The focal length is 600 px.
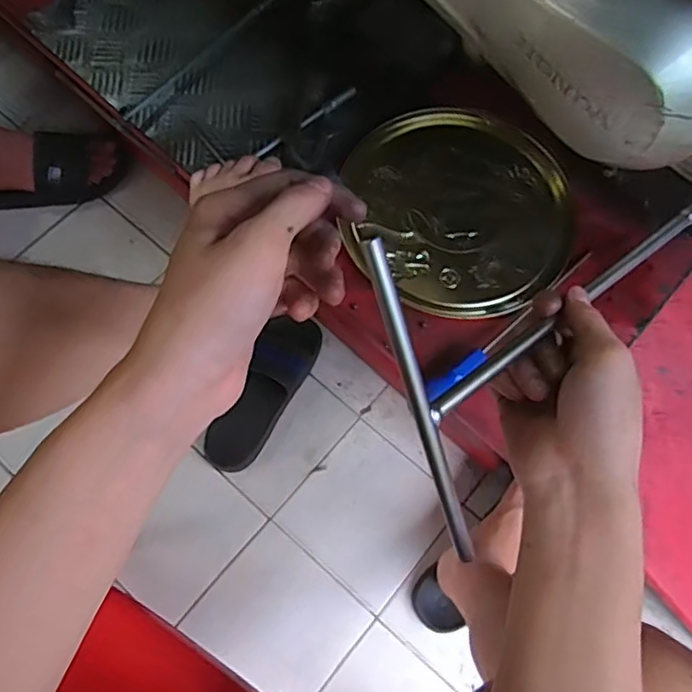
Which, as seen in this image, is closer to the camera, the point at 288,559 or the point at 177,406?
the point at 177,406

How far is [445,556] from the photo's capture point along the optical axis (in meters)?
0.812

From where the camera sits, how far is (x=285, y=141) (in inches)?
26.99

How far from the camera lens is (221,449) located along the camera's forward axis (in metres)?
0.868

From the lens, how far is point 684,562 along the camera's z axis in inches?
32.18

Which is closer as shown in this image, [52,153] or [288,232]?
[288,232]

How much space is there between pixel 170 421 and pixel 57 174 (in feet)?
2.931

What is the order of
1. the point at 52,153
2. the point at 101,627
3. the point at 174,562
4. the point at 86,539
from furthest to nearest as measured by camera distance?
the point at 52,153 > the point at 174,562 > the point at 101,627 > the point at 86,539

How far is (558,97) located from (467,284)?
0.813 ft

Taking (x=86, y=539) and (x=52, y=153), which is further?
(x=52, y=153)

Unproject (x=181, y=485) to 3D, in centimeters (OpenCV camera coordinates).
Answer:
(-22.9, 19.5, 84.5)

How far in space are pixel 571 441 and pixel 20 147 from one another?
99.9 centimetres

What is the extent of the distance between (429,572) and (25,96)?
104.5 cm

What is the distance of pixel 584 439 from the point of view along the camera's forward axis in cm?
30.5

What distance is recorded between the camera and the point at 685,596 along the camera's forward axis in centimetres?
81.9

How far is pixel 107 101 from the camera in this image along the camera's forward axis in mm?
700

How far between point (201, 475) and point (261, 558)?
144 mm

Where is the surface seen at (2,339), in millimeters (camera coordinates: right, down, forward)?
(-198, -4, 347)

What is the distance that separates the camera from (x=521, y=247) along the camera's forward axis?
66.0 cm

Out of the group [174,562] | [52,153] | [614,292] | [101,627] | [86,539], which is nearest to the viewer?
[86,539]

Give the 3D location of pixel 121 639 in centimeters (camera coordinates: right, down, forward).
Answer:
(-16.7, 21.8, 45.0)

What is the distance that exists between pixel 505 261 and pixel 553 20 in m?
0.287

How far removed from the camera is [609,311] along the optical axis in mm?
669
